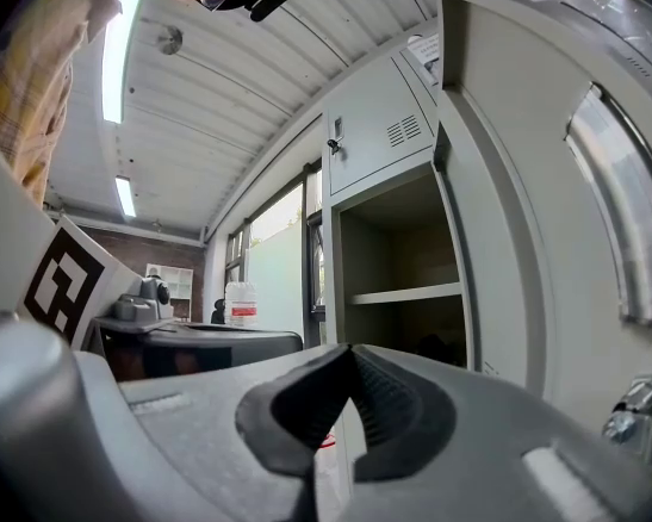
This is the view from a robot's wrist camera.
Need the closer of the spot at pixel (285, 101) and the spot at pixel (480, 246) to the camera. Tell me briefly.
The spot at pixel (480, 246) is nearer.
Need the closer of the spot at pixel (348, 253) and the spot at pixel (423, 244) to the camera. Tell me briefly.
The spot at pixel (348, 253) is nearer.
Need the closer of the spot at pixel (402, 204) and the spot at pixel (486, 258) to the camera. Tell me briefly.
The spot at pixel (486, 258) is nearer.
